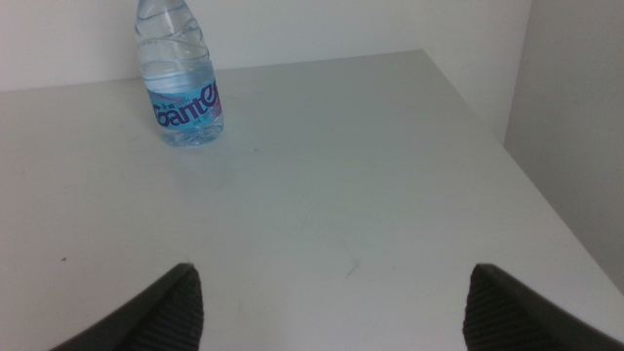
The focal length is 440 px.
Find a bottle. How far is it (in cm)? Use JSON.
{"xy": [174, 57], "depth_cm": 40.9}
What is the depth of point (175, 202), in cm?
38.6
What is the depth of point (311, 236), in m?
0.34
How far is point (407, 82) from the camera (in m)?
0.57
